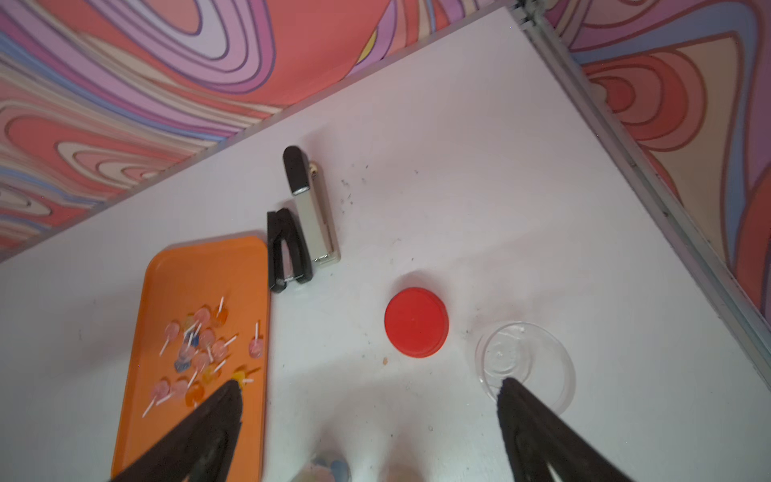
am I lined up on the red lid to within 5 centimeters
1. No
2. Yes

1

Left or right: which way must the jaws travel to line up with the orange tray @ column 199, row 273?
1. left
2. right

1

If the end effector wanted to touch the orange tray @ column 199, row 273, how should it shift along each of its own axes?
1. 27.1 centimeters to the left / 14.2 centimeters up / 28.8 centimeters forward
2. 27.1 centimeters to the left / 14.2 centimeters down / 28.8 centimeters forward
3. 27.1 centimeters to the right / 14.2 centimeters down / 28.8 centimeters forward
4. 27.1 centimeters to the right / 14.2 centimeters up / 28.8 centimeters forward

2

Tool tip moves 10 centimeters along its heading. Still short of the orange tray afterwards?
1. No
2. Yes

2

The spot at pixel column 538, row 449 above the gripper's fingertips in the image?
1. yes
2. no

2

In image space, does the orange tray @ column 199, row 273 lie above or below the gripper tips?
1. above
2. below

1

